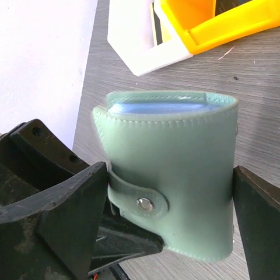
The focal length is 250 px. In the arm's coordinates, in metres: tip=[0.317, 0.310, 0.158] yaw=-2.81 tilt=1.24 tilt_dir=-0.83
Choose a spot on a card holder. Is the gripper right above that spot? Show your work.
Card holder: pixel (176, 152)
Spot straight below the gripper: (168, 169)
Gap right in the picture ~ 0.028 m
Gap up in the picture ~ 0.006 m
Picture right, in the arm's axes = (cos(yaw), sin(yaw)) = (cos(-2.81), sin(-2.81)) = (-0.946, -0.326)
Picture up, in the arm's axes = (-sin(yaw), cos(yaw)) = (0.326, -0.946)
Move = gap right * picture right + gap up * picture up = 0.028 * (-0.946, -0.326) + 0.006 * (0.326, -0.946) = (-0.025, -0.015) m
Goal = tip + move = (0.317, 0.310) + (-0.025, -0.015) = (0.292, 0.295) m
Length of the move = sqrt((-0.025)**2 + (-0.015)**2) = 0.029 m
Lined up (within 0.02 m)? 0.029 >= 0.02, so no
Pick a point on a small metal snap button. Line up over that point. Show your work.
Small metal snap button: pixel (145, 203)
Spot straight below the gripper: (168, 169)
Gap right in the picture ~ -0.001 m
Gap up in the picture ~ -0.019 m
Picture right, in the arm's axes = (cos(yaw), sin(yaw)) = (cos(-2.81), sin(-2.81)) = (-0.946, -0.326)
Picture up, in the arm's axes = (-sin(yaw), cos(yaw)) = (0.326, -0.946)
Move = gap right * picture right + gap up * picture up = -0.001 * (-0.946, -0.326) + (-0.019) * (0.326, -0.946) = (-0.005, 0.018) m
Goal = tip + move = (0.317, 0.310) + (-0.005, 0.018) = (0.312, 0.328) m
Length of the move = sqrt((-0.005)**2 + 0.018**2) = 0.019 m
Already lined up (within 0.02 m)? 0.019 < 0.02, so yes
